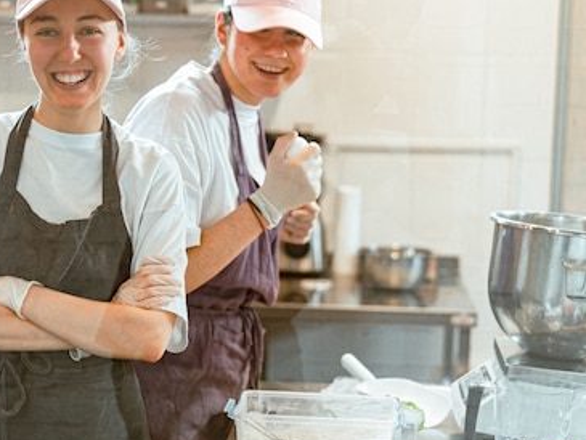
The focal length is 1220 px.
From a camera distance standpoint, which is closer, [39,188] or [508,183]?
[39,188]

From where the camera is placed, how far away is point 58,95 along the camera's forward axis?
1768mm

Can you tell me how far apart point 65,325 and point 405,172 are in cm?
99

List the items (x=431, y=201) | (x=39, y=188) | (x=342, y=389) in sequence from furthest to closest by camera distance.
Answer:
(x=431, y=201) → (x=342, y=389) → (x=39, y=188)

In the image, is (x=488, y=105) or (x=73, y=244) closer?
(x=73, y=244)

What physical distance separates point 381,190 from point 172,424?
81cm

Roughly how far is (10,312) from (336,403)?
0.51 m

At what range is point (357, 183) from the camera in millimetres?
2501

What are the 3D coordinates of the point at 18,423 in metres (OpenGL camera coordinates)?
(-0.41, -0.30, -1.81)

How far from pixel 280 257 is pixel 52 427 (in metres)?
0.67

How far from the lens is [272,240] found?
79.3 inches

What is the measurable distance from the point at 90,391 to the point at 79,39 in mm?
519

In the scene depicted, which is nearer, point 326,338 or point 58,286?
point 58,286

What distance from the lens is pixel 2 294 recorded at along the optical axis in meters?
1.76

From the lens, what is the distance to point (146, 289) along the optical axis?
1.79 metres

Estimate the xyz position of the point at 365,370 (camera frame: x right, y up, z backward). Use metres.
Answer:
(0.13, -0.28, -2.28)

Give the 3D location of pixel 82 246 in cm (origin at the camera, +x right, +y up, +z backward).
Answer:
(-31, -4, -178)

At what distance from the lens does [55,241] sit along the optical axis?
1.78 metres

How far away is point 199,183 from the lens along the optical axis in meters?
1.85

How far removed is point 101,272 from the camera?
1.78 meters

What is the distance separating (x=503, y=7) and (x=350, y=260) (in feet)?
1.98

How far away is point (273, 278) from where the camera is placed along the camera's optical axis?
6.73ft

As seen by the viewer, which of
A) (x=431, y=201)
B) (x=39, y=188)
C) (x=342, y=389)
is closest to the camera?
(x=39, y=188)
